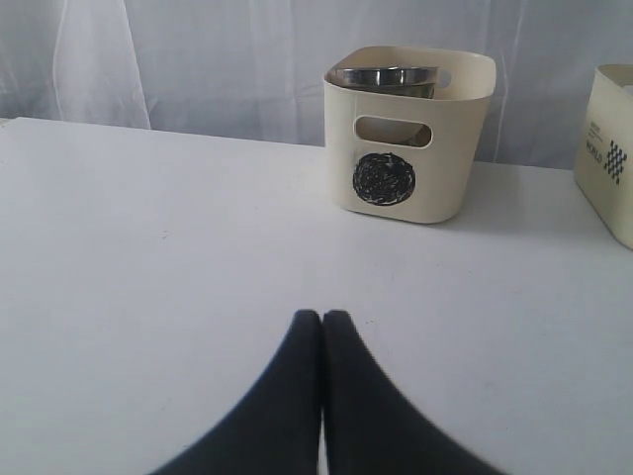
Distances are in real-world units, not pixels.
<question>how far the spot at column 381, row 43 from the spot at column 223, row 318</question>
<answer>Looks like 52.9 cm.</answer>
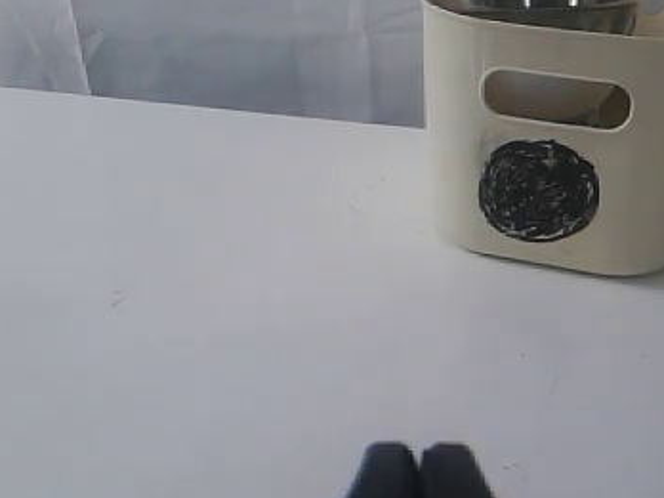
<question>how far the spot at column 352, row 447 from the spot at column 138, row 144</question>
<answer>Looks like 39.1 cm.</answer>
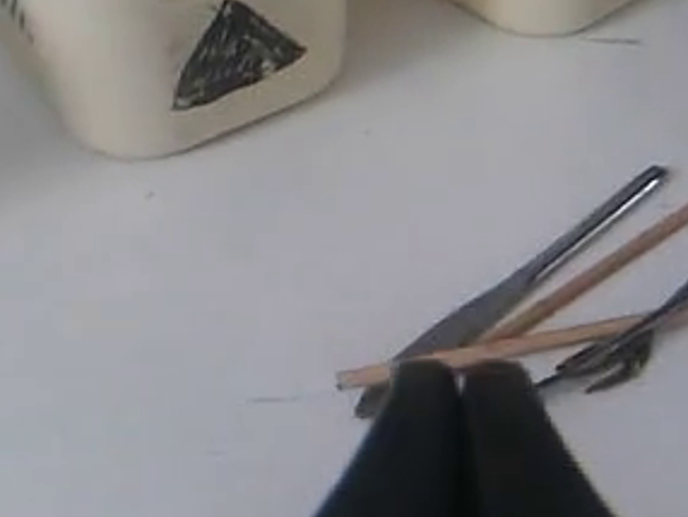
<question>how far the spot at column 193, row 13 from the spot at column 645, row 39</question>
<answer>Looks like 28.1 cm.</answer>
